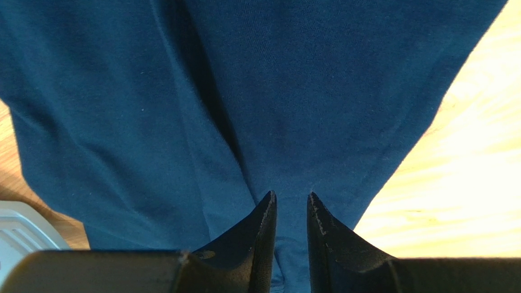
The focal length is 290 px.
TCP lateral offset to the navy t-shirt at (305, 82):
right by 6 mm
forward distance from the gripper tips along the tool axis to the navy t-shirt at (305, 82):
27 mm
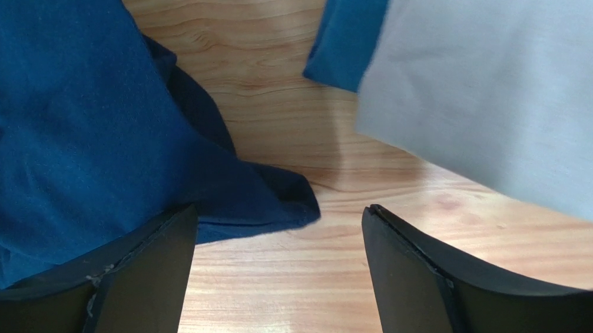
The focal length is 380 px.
TCP lateral offset to the navy t-shirt at (12, 116):
left by 120 mm
forward distance from the gripper tips along the tool axis to the navy t-shirt at (12, 116):
44 mm
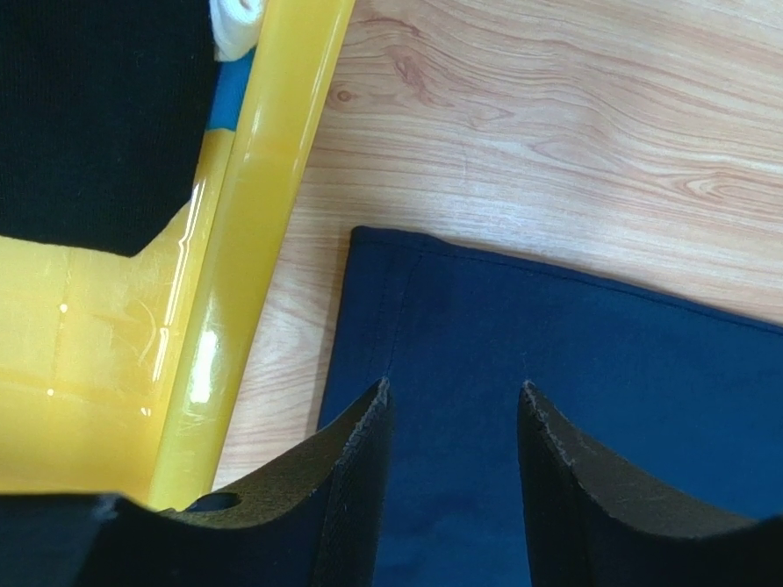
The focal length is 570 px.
TCP lateral offset to the navy t-shirt at (678, 422):
right by 88 mm
forward distance from the gripper tips along the tool axis to the navy t-shirt at (678, 422):
33 mm
